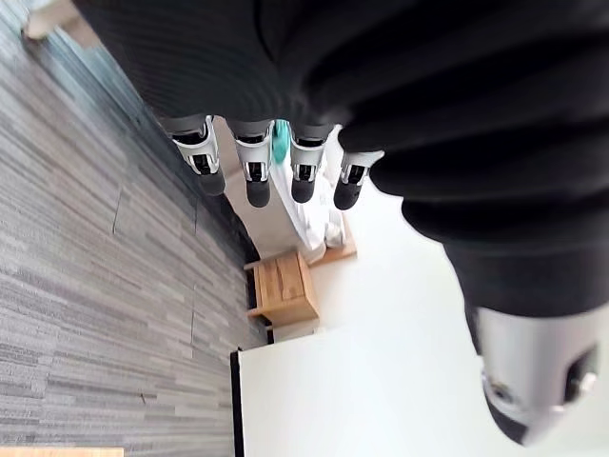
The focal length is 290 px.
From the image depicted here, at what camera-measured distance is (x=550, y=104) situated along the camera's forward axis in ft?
0.140

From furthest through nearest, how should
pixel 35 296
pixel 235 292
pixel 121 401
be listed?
pixel 235 292
pixel 121 401
pixel 35 296

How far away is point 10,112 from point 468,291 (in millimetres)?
1136

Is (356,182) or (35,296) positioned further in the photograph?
(35,296)

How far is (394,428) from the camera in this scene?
3.883 feet

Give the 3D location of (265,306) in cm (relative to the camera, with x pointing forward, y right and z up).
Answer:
(192.0, -29.8, -45.6)

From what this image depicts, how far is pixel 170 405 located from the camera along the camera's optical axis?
1.009m

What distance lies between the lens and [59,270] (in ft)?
2.522

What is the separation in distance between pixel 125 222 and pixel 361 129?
3.958ft

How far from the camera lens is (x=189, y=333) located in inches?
48.56

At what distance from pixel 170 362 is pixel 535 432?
1199 mm

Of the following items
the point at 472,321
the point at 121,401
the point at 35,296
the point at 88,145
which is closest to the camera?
the point at 472,321

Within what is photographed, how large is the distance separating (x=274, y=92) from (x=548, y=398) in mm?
132

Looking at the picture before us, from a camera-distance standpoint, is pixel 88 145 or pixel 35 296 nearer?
pixel 35 296

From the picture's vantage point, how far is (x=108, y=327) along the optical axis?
86.2 cm

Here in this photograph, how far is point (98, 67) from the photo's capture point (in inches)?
45.71

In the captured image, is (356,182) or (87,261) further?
(87,261)

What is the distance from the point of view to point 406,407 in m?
1.213

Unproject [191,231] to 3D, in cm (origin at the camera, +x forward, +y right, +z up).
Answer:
(150.5, -62.3, 3.3)

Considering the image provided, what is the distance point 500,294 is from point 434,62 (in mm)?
70

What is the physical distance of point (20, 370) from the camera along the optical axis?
2.033 ft

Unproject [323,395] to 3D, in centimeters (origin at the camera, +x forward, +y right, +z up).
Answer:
(130.8, 5.9, -71.9)

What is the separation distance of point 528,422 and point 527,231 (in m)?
0.096
